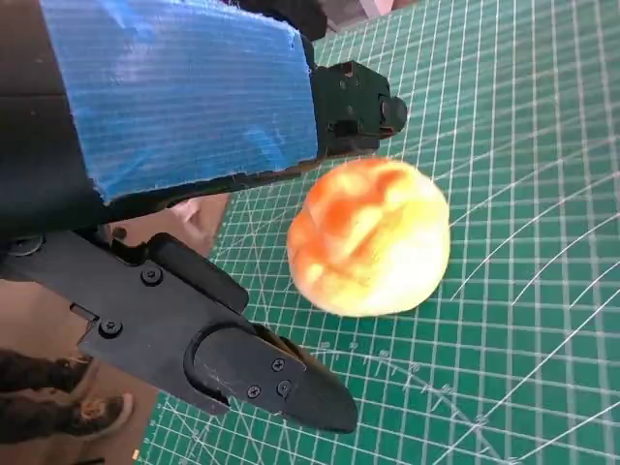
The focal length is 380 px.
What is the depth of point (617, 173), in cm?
15.8
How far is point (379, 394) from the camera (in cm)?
16.8
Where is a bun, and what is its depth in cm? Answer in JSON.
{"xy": [369, 236], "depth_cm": 15.6}
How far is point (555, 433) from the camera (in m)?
0.131
